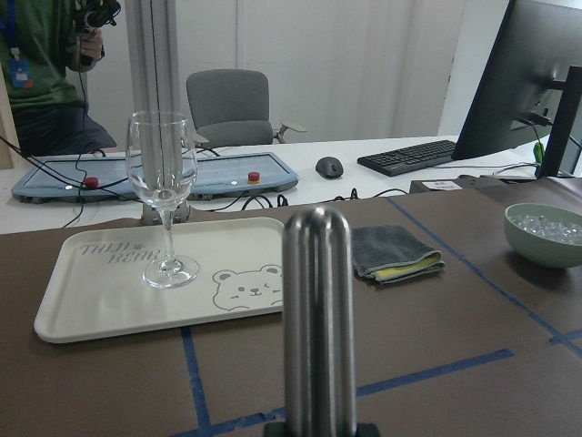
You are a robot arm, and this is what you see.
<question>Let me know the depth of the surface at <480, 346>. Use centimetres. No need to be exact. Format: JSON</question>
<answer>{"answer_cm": 45}</answer>
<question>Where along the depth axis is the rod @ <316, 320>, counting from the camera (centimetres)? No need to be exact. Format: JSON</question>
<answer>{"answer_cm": 11}</answer>
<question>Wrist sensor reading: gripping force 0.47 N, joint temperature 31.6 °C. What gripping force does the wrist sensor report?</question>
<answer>The wrist sensor reports a gripping force of 0.47 N.</answer>
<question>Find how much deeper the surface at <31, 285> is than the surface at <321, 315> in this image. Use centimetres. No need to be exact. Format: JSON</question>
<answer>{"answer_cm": 39}</answer>
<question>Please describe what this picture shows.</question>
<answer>The picture shows a brown work surface marked with blue tape, holding a tray with a stemmed glass, a folded cloth and a bowl, with a desk, computer equipment, a chair and a partly visible person behind it.</answer>
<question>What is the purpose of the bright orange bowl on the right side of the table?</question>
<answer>The bowl is pale green, not orange; its purpose is unclear.</answer>
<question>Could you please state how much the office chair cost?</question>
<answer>The price cannot be determined.</answer>
